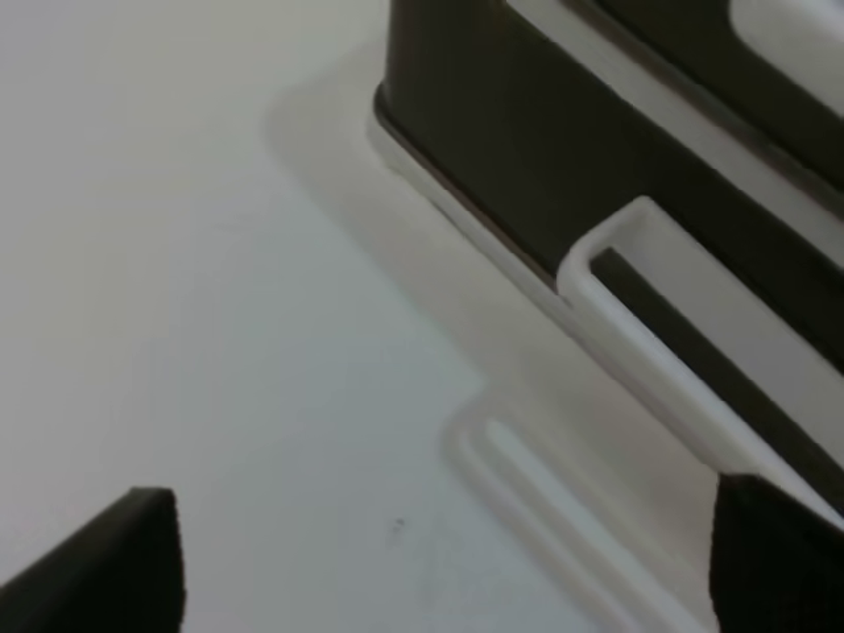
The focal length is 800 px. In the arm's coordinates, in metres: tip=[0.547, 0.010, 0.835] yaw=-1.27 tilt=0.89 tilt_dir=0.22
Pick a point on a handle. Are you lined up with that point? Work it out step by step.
Handle: at (663, 253)
Where the gripper would land if lowered vertically: (380, 621)
Offset right in the picture ≈ 0.069 m
Offset up in the picture ≈ 0.083 m
Picture right, in the arm's axes = (cos(yaw), sin(yaw)) = (cos(-1.27), sin(-1.27)) = (0.296, -0.955)
Picture up, in the arm's axes = (-sin(yaw), cos(yaw)) = (0.955, 0.296)
Move = offset right * picture right + offset up * picture up = 0.069 * (0.296, -0.955) + 0.083 * (0.955, 0.296) = (0.100, -0.041) m
Target = tip + move = (0.547, 0.010) + (0.100, -0.041) = (0.647, -0.031) m
Distance to move = sqrt(0.100^2 + (-0.041)^2) = 0.108 m
Lined up (within 0.02 m)? 0.108 >= 0.02, so no
